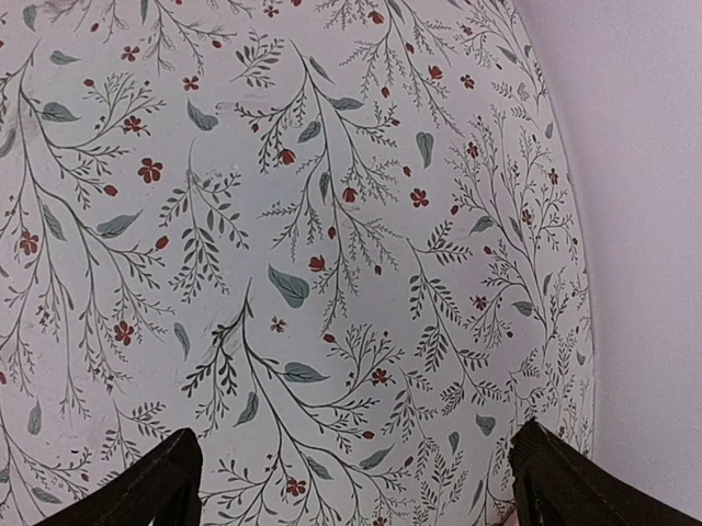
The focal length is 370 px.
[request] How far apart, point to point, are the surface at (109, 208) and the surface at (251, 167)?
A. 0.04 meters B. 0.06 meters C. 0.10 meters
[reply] C
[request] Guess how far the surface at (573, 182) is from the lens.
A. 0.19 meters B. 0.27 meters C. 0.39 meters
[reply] C
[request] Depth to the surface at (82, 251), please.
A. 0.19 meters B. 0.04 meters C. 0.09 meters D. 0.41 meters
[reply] A
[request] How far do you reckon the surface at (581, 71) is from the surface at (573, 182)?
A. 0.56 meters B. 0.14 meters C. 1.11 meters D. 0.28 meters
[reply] B
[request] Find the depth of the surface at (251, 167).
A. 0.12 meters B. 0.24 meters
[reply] B
